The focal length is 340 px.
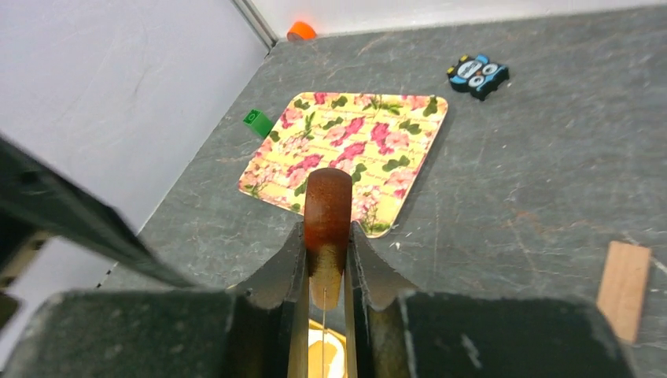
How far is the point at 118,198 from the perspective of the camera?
704 mm

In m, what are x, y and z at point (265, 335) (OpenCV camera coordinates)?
(-0.010, 0.021, 0.049)

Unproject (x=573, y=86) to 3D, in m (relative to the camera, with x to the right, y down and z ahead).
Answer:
(0.274, -0.117, 0.381)

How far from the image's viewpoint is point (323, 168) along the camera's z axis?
10.6 cm

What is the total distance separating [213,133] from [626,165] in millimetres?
680

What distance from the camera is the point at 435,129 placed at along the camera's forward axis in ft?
1.440

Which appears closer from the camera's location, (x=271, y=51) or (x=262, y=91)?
(x=262, y=91)

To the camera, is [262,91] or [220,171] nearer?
[220,171]

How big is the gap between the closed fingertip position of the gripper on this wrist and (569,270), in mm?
258

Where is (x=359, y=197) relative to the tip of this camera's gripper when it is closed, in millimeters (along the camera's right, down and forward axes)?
(38, -8, 291)

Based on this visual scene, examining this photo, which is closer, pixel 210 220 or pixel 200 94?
pixel 210 220

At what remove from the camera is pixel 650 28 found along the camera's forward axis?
373 millimetres

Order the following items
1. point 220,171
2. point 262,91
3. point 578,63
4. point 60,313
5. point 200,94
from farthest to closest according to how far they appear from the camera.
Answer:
point 200,94 > point 262,91 > point 220,171 > point 578,63 > point 60,313

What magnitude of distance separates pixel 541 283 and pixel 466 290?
63 millimetres

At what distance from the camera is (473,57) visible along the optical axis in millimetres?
479

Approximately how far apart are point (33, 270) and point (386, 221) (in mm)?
670

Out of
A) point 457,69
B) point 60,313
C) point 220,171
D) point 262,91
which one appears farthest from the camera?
point 262,91

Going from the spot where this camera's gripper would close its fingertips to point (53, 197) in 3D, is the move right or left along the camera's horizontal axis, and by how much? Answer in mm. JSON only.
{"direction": "left", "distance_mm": 109}

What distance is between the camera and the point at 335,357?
0.347 meters

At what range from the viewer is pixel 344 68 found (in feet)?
2.023

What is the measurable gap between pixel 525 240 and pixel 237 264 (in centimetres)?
36.5

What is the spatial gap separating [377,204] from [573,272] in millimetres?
207

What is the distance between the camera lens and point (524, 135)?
379 millimetres

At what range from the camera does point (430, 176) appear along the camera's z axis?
1.345 feet

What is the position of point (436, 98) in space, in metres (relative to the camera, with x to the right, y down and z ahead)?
(0.138, -0.121, 0.450)

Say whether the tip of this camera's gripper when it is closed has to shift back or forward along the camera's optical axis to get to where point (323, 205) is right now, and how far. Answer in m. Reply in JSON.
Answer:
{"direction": "back", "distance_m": 0.050}

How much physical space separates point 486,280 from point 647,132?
208mm
